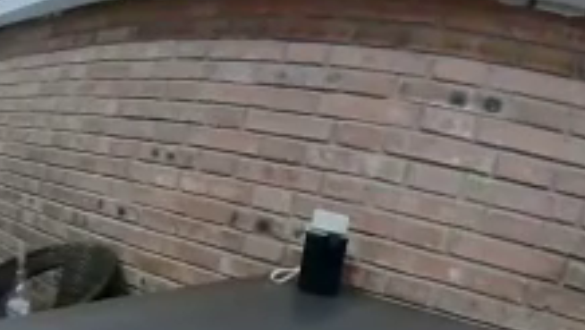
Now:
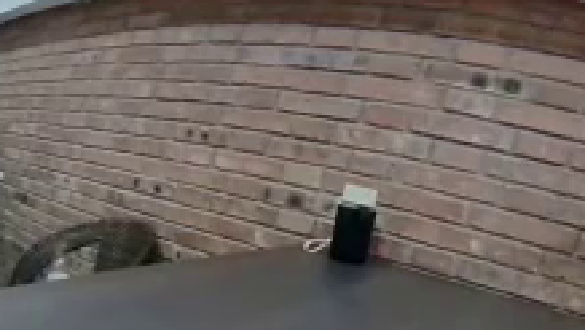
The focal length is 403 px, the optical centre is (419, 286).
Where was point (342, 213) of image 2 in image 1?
[310, 240]
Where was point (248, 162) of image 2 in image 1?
[215, 184]
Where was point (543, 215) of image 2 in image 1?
[527, 242]
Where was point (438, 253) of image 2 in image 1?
[415, 282]
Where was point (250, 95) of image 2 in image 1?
[218, 113]
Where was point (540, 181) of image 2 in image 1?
[523, 205]
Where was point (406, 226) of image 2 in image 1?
[380, 253]
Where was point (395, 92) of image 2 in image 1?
[370, 111]
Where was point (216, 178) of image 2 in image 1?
[181, 201]
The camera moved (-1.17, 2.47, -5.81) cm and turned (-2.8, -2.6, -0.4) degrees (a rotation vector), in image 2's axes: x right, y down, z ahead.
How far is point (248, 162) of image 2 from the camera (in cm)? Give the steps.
Match in image 1: (215, 184)
Lens distortion: too large to triangulate
Estimated depth ≈ 99.9 cm
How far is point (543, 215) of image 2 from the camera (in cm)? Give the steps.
Match in image 1: (527, 242)
Lens distortion: small
Corrected for the turn = (527, 242) rotated by (2.8, 2.6, 0.4) degrees = (548, 222)
Shift in y = 222 - 215 = 7 px, too small to triangulate
Estimated depth ≈ 83.2 cm
